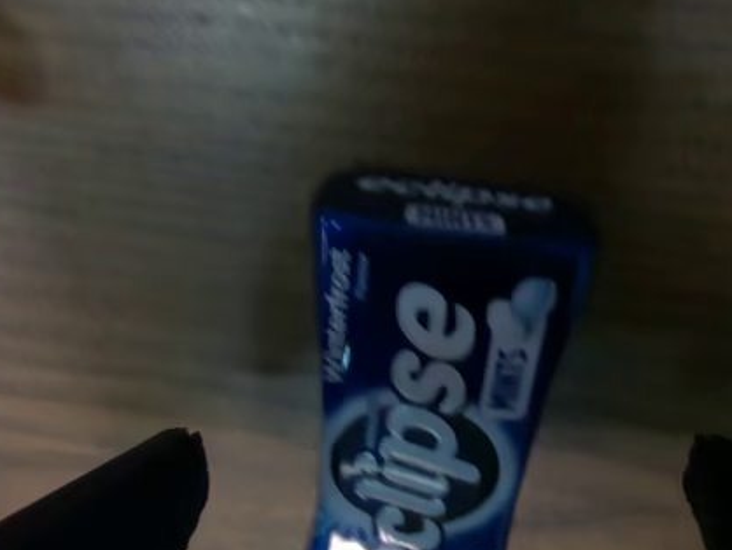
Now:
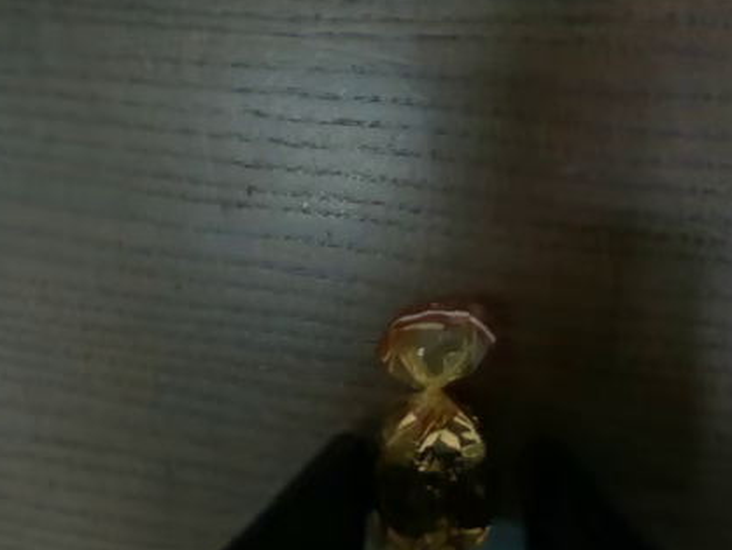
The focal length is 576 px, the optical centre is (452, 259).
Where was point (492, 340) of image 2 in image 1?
moved
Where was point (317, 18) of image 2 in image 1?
out of view
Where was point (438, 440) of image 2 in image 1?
moved
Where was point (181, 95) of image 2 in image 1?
out of view
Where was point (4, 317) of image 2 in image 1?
out of view
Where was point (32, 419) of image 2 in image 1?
out of view
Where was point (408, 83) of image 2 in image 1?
out of view
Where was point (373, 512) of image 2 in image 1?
on the gripper
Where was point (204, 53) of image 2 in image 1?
out of view
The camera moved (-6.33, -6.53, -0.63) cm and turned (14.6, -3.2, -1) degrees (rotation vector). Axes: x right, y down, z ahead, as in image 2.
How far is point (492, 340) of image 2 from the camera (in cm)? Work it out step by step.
Same point in image 1: it moved, so can't triangulate
Depth ≈ 8.6 cm
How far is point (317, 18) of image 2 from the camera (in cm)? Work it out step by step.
Same point in image 1: out of view, so can't triangulate
Depth ≈ 8.7 cm
